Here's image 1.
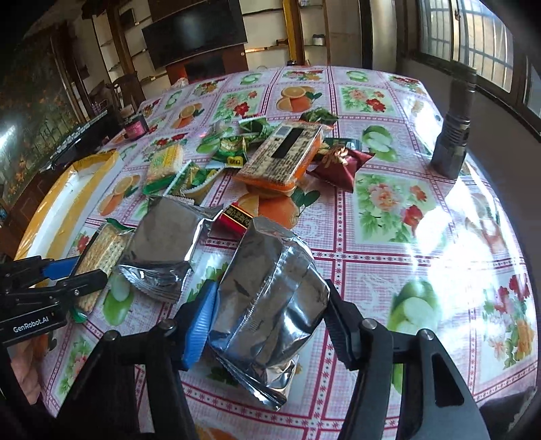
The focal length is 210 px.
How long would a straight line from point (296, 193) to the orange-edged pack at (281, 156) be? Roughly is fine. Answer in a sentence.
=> distance from point (296, 193) to the orange-edged pack at (281, 156) is roughly 4 centimeters
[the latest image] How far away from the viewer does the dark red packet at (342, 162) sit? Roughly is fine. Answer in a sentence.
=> From where the picture was taken, the dark red packet at (342, 162) is about 18 centimeters away.
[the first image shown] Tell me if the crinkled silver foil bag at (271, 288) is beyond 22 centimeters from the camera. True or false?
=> False.
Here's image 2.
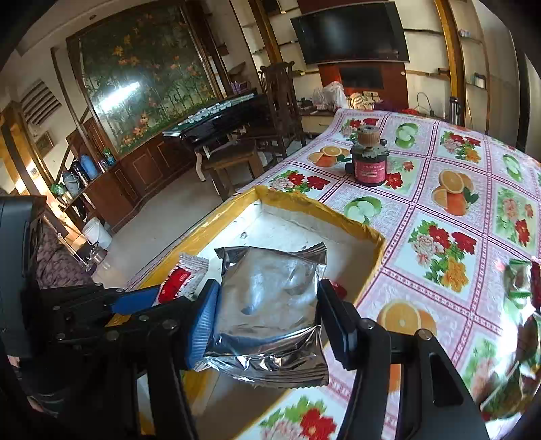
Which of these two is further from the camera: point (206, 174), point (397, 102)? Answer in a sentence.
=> Of point (206, 174) and point (397, 102), the one sitting further away is point (206, 174).
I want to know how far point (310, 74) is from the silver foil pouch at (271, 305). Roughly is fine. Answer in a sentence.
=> The distance from point (310, 74) to the silver foil pouch at (271, 305) is 275 centimeters.
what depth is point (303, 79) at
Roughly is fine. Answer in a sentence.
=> The image puts point (303, 79) at a depth of 211 centimeters.
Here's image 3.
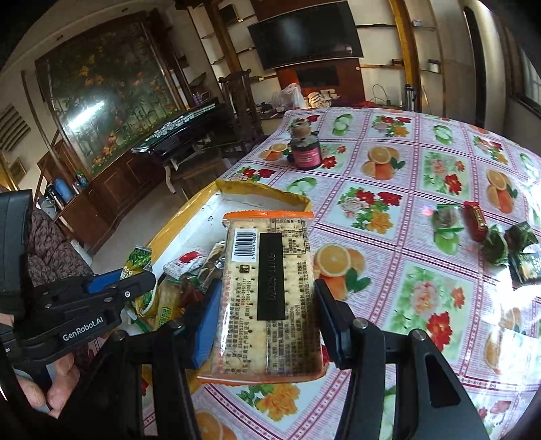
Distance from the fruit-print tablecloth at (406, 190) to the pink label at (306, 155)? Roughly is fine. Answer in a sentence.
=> As the crow flies, the pink label at (306, 155) to the fruit-print tablecloth at (406, 190) is 19 centimeters.
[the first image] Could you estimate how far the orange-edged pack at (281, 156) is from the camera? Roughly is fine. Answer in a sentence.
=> The orange-edged pack at (281, 156) lies at roughly 20 centimeters from the camera.
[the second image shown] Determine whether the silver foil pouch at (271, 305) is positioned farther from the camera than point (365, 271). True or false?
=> False.
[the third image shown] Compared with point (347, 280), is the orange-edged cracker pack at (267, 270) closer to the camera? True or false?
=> True.
